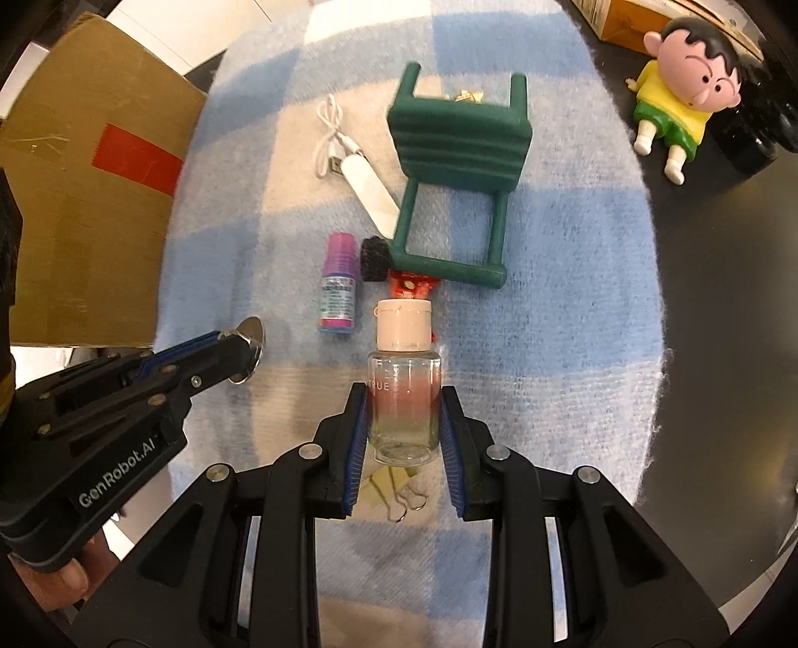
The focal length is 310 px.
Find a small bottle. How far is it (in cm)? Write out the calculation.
Position in the image: (403, 394)
Endpoints: (366, 383), (440, 383)
Size in the image = 440 - 366 = 74 px
Real size: about 2.7 cm
Depth = focal length * real size / size in the image = 310 * 2.7 / 74 = 11.3 cm
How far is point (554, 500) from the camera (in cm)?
6.1
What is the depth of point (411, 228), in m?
0.154
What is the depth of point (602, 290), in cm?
13.0
